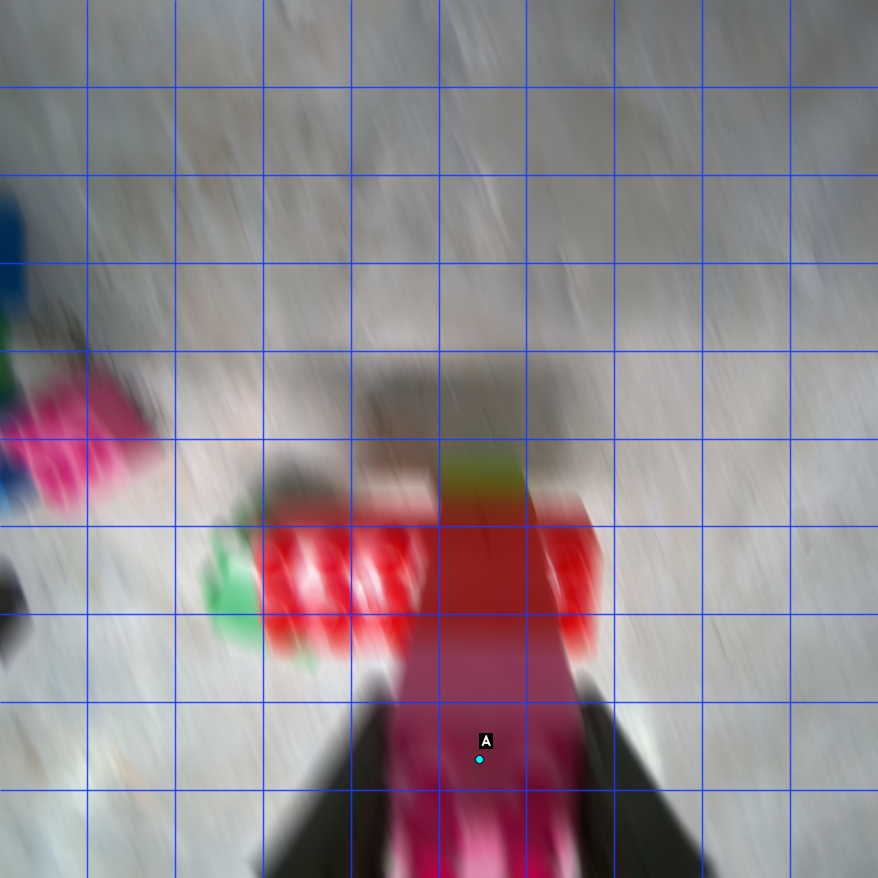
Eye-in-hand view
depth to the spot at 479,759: 0.079 metres
